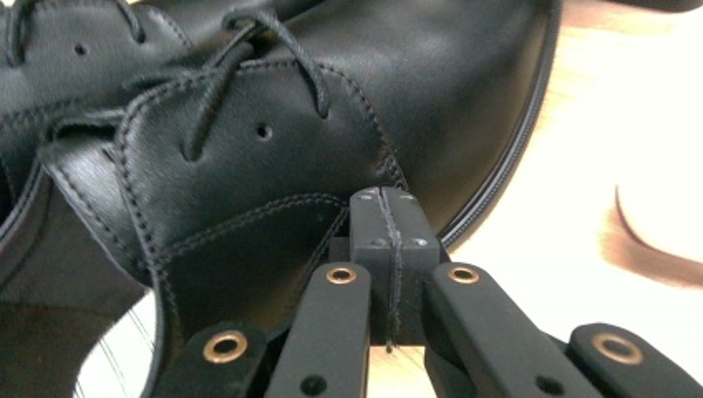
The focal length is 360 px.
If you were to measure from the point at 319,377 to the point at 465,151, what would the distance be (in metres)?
0.100

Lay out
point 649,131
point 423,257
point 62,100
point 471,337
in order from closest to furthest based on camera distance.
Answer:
point 471,337
point 423,257
point 62,100
point 649,131

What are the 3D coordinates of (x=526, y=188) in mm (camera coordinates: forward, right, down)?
(147, 72, -4)

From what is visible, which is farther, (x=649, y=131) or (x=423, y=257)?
(x=649, y=131)

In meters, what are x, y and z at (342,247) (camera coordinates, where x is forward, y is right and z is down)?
(0.090, -0.002, 0.012)

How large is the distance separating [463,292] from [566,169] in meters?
0.108

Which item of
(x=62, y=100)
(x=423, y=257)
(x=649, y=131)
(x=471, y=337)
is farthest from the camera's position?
(x=649, y=131)

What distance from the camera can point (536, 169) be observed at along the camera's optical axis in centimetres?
14.9

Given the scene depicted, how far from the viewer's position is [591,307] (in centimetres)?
12.7

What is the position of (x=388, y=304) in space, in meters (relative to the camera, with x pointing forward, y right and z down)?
(0.080, 0.009, 0.024)

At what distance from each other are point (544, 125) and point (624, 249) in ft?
0.192

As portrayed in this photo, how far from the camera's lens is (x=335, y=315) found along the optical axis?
2.38 inches

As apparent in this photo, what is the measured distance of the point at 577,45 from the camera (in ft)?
0.538

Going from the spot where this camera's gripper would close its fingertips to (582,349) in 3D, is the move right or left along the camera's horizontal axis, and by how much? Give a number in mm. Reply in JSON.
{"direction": "right", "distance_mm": 27}

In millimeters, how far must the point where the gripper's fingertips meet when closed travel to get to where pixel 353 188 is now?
17

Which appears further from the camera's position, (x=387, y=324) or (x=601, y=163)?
(x=601, y=163)

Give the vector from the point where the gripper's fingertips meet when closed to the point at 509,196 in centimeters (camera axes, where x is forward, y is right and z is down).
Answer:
(3.5, 5.6, -0.7)

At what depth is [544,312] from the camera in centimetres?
13.0

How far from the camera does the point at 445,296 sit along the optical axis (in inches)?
2.58

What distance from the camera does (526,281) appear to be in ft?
0.446

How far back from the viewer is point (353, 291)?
67mm

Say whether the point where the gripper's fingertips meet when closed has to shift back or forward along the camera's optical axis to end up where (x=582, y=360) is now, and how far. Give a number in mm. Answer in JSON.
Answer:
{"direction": "back", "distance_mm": 58}

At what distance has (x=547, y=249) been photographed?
0.451 feet

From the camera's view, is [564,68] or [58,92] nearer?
[58,92]

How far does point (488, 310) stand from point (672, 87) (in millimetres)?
151

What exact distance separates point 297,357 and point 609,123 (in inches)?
6.24

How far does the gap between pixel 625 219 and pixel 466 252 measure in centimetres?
5.3
